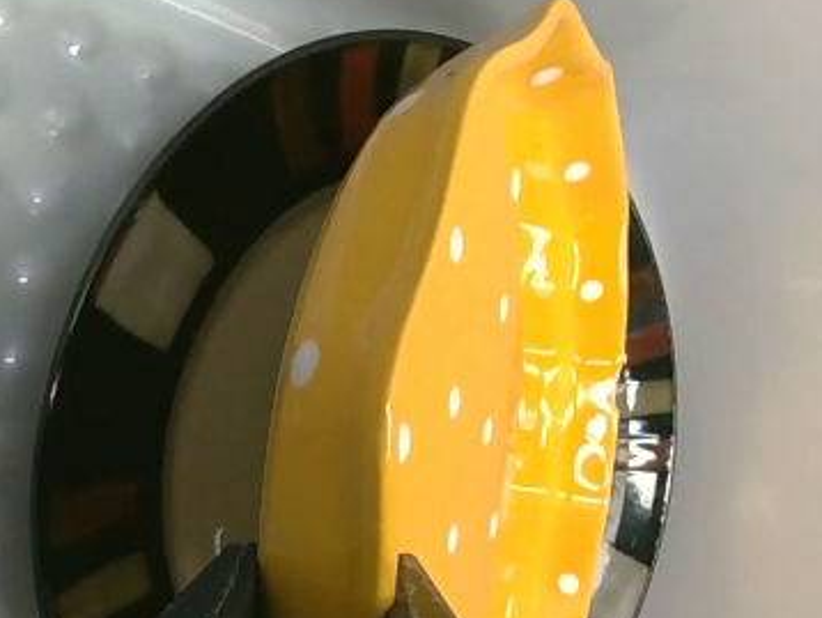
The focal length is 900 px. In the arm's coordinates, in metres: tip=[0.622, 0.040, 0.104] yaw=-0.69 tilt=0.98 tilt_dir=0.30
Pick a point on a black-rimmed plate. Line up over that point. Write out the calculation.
Black-rimmed plate: at (118, 387)
Spot straight below the gripper: (151, 512)
Gap right in the picture ≈ -0.010 m
Gap up in the picture ≈ 0.028 m
Picture right, in the arm's axes = (cos(yaw), sin(yaw)) = (cos(-0.69), sin(-0.69)) = (0.771, -0.637)
Picture up, in the arm's axes = (-sin(yaw), cos(yaw)) = (0.637, 0.771)
Move = gap right · picture right + gap up · picture up = -0.010 · (0.771, -0.637) + 0.028 · (0.637, 0.771) = (0.010, 0.028) m
Target = tip + move = (0.622, 0.040) + (0.010, 0.028) = (0.632, 0.068) m
Length of the move = √(0.010² + 0.028²) = 0.030 m
Lined up already (within 0.02 m)? 0.030 ≥ 0.02, so no
